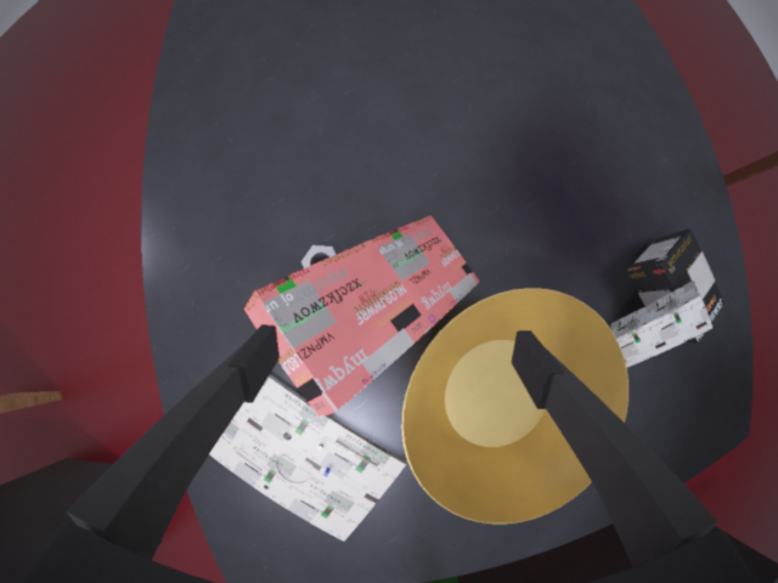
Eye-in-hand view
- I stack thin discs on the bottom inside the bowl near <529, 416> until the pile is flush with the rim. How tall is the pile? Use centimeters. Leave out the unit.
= 9.4
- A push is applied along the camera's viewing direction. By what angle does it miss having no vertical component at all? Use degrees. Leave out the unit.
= 86
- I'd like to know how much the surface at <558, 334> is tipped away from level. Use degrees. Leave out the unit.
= 59
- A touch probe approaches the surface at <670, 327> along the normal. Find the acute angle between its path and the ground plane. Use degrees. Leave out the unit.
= 42
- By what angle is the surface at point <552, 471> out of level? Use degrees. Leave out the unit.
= 61
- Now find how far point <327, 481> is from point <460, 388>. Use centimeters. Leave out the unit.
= 19.6
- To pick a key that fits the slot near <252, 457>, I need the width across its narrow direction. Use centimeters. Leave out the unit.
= 2.0
